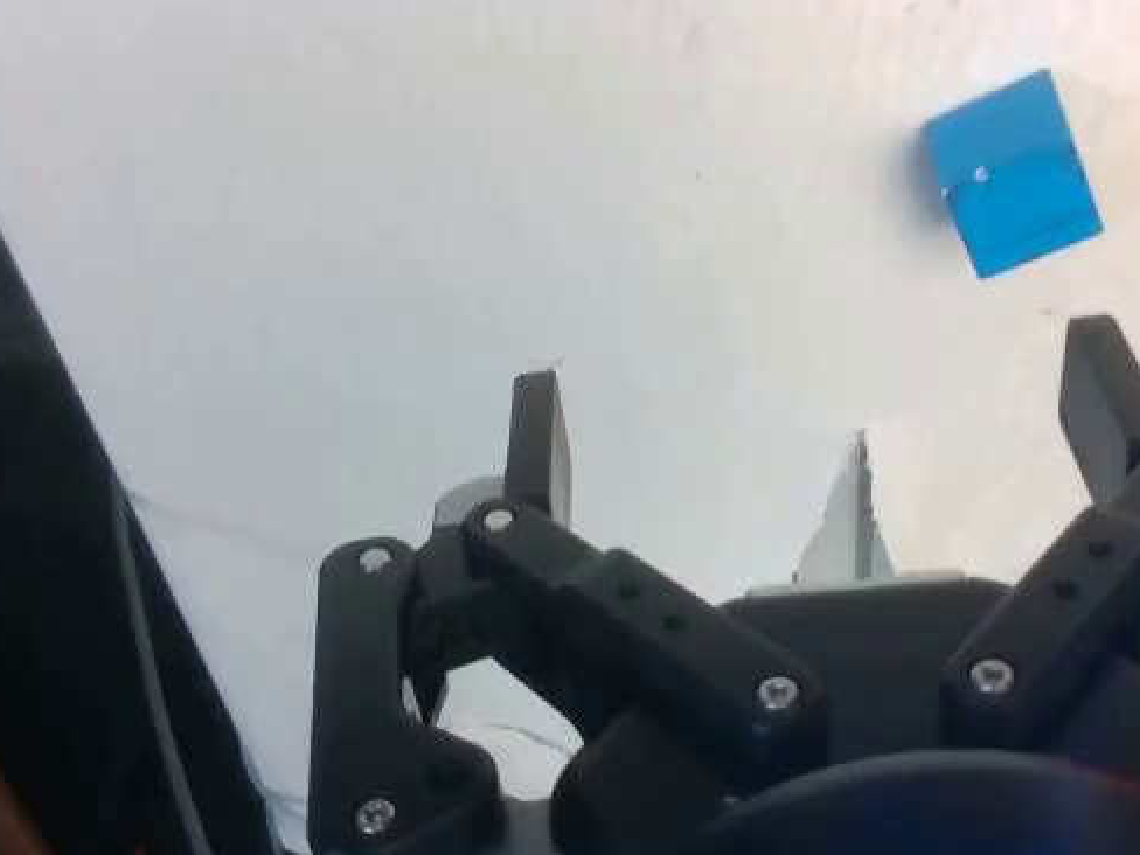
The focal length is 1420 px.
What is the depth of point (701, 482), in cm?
72.0
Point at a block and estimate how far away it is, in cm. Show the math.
Location: (1005, 155)
Edges: (982, 97), (1044, 253)
Apparent span = √((1044 − 982)² + (253 − 97)²) = 168 px
Physical span ≈ 6.5 cm
Depth = focal length × physical span ÷ apparent span = 1420 × 6.5 ÷ 168 = 54.9 cm
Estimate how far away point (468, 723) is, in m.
0.87
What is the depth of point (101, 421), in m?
0.70
